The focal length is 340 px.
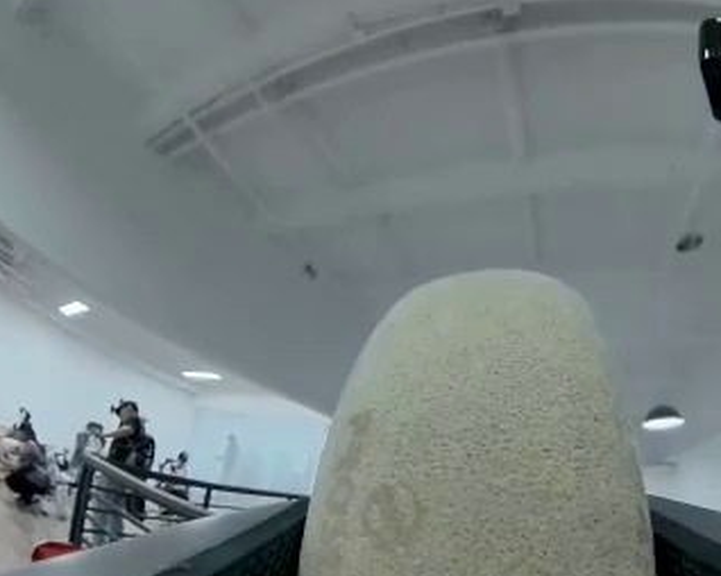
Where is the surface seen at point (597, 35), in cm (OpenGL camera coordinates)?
(132.2, 165.2, -157.1)

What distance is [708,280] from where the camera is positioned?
2672mm

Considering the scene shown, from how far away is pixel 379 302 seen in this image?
5.154 m

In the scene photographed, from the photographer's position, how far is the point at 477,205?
3.151 meters

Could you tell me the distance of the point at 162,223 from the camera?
3299 millimetres

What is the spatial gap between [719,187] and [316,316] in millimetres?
4921

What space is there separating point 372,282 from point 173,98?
3063mm

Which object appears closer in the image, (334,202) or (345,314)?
(334,202)

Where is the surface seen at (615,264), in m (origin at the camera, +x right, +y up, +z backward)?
(2.762, 0.348, -3.100)

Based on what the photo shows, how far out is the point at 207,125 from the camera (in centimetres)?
287.5

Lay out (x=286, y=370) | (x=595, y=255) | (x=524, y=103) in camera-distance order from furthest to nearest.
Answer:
(x=286, y=370)
(x=595, y=255)
(x=524, y=103)

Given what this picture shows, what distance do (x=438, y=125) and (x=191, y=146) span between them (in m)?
2.163

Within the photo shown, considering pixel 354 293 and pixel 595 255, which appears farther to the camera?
pixel 354 293

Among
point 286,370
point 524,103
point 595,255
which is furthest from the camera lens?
point 286,370

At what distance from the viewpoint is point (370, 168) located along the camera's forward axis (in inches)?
122.80

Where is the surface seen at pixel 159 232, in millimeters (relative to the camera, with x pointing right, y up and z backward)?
(-1935, 555, -3283)

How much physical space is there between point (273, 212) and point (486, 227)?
7.610 feet

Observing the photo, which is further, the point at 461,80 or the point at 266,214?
the point at 266,214

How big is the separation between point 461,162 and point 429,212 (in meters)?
0.711

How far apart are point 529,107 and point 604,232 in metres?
1.579

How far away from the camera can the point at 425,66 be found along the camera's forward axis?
2183mm

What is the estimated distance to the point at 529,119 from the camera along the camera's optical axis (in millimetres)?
2254

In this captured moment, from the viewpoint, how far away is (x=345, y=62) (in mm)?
2233
